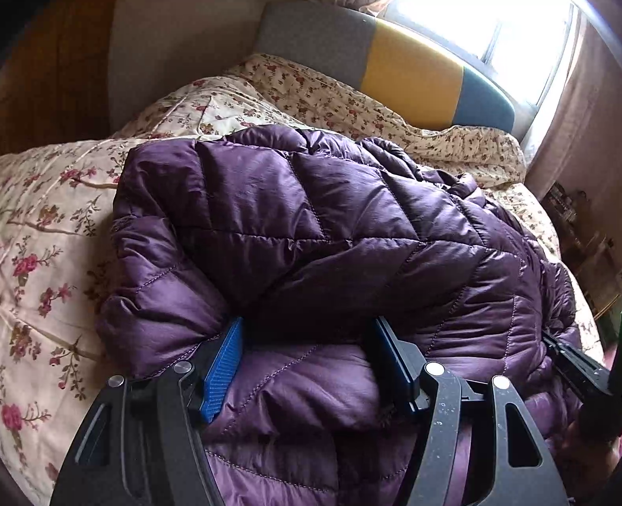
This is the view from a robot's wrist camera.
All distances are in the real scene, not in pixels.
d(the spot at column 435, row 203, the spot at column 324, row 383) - 127 millimetres.
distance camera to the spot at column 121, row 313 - 74 millimetres.
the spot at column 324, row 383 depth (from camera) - 88 millimetres.
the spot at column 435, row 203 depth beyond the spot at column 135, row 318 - 69 millimetres.
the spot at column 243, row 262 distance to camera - 110 millimetres.
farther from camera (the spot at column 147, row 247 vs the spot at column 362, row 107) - The spot at column 362, row 107.
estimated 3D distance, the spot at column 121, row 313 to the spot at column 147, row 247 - 32 millimetres.
